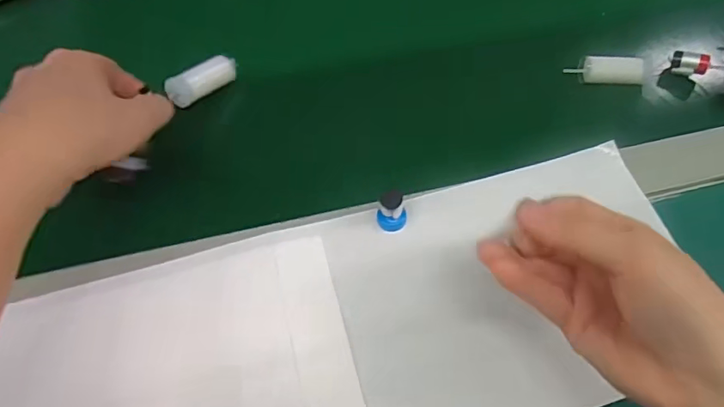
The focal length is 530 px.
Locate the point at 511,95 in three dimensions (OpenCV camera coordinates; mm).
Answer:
(161, -116, 548)

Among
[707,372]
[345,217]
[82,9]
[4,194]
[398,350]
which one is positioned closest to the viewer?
[707,372]

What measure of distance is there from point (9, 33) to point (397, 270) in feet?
1.367

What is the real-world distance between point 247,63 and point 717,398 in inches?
18.97

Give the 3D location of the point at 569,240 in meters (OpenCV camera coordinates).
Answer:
(0.092, 0.017, 0.225)

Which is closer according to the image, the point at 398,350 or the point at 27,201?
the point at 27,201

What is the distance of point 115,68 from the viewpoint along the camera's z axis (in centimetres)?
33.8

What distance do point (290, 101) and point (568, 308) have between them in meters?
0.392

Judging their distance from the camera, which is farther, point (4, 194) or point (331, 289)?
point (331, 289)

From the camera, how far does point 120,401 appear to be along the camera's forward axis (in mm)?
289

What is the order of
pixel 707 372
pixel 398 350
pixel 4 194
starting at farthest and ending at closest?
pixel 398 350 > pixel 4 194 > pixel 707 372

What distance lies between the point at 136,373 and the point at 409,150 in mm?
364

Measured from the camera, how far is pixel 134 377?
295 mm

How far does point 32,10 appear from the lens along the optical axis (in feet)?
1.612

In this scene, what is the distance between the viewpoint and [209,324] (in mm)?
310

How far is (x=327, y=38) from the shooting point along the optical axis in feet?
1.843

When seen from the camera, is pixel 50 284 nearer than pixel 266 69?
Yes

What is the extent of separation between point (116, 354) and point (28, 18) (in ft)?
1.161

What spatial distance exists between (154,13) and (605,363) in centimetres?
49.2

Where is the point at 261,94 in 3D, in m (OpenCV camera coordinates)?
(-0.102, -0.112, 0.549)

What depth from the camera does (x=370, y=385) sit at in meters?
0.289

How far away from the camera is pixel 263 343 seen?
0.306m

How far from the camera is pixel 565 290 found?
0.825ft
